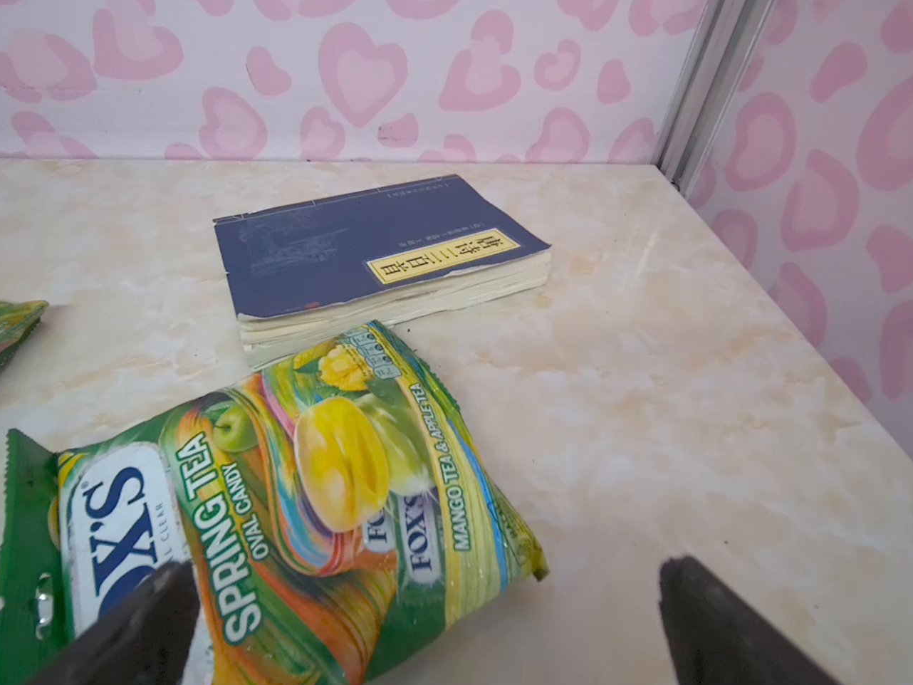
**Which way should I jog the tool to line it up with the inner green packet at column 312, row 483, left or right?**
Left, I think.

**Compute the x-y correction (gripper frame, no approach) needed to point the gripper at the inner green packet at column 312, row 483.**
It's 3.9 centimeters left and 4.2 centimeters down.

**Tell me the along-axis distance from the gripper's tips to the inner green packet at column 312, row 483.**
Close to 6.8 centimeters.

